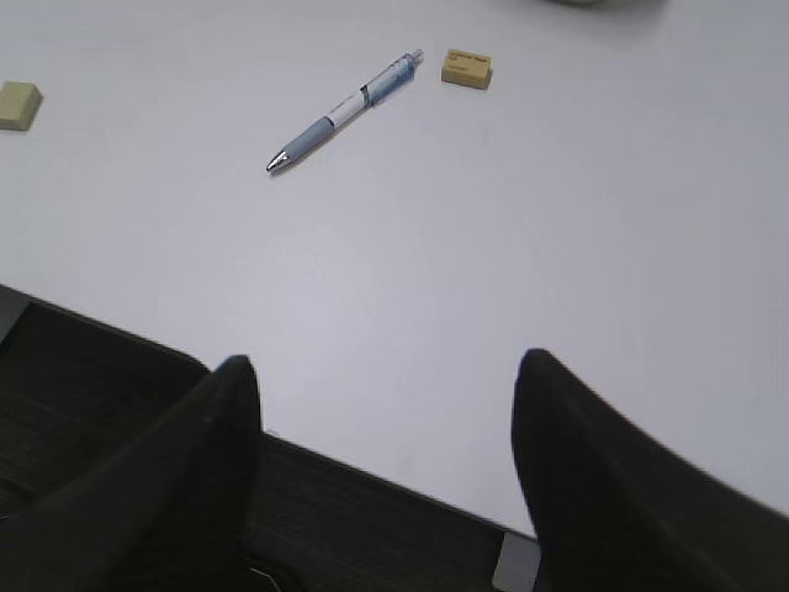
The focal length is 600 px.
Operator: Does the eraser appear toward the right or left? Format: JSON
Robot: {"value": "left"}
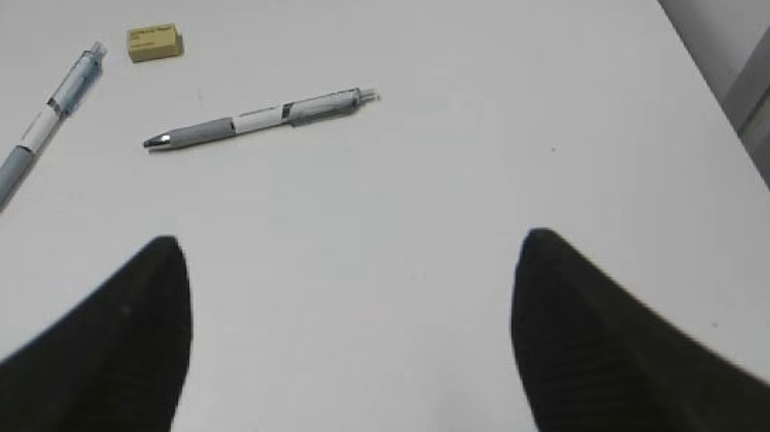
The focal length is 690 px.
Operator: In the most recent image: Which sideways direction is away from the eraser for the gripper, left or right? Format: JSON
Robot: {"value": "right"}
